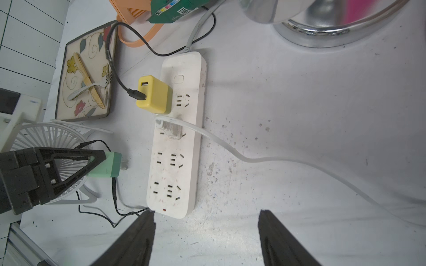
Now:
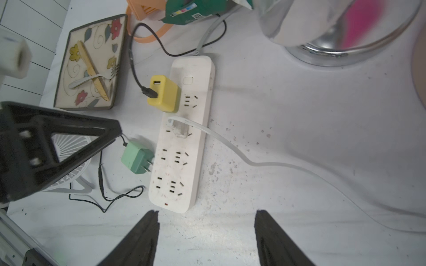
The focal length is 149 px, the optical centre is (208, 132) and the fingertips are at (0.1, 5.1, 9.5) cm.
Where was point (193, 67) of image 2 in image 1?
[183, 64]
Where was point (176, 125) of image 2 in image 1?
[167, 126]
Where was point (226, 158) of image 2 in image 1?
[224, 157]
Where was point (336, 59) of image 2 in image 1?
[336, 38]
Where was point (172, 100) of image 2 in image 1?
[162, 101]
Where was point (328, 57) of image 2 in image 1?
[327, 36]
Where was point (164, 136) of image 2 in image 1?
[158, 139]
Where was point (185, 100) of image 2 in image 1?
[177, 99]
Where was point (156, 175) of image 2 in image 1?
[152, 180]
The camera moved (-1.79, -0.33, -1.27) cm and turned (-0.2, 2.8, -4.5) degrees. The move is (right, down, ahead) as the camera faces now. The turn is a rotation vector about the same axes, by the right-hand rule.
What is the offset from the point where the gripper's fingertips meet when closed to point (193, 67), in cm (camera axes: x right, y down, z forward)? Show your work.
Same point in image 1: (183, 64)
Lens distortion: small
With the camera's turn undone = (183, 64) rotated by (0.2, -2.8, 4.5) degrees = (181, 61)
Disparity in x = 181 - 193 = -12 px
Pixels from centre = 181 - 208 = -27 px
Depth = (focal length * move right - pixels from centre * move ahead) / disparity = (149 * (-1.79) - (-27) * (-1.27)) / (-12) = (-266.71 - 34.29) / (-12) = -301 / (-12) = 25.1 cm
Right of the camera ≈ -2.7 cm
Down from the camera ≈ -10.3 cm
Offset = (right, down, depth) - fingertips = (-2.7, -10.3, 25.1) - (0.1, 5.1, 9.5) = (-2.8, -15.4, 15.6) cm
Would the fingertips close on that exact spot? no
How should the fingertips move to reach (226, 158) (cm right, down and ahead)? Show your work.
Same point in image 1: (224, 157)
Lens distortion: small
With the camera's turn undone = (224, 157) rotated by (0.2, -2.8, 4.5) degrees = (215, 157)
Disparity in x = 215 - 226 = -11 px
Pixels from centre = 215 - 208 = 7 px
Depth = (focal length * move right - pixels from centre * move ahead) / disparity = (149 * (-1.79) - 7 * (-1.27)) / (-11) = (-266.71 - (-8.89)) / (-11) = -257.82 / (-11) = 23.4 cm
Right of the camera ≈ 2.8 cm
Down from the camera ≈ 3.8 cm
Offset = (right, down, depth) - fingertips = (2.8, 3.8, 23.4) - (0.1, 5.1, 9.5) = (2.7, -1.3, 13.9) cm
Would the fingertips close on that exact spot? no
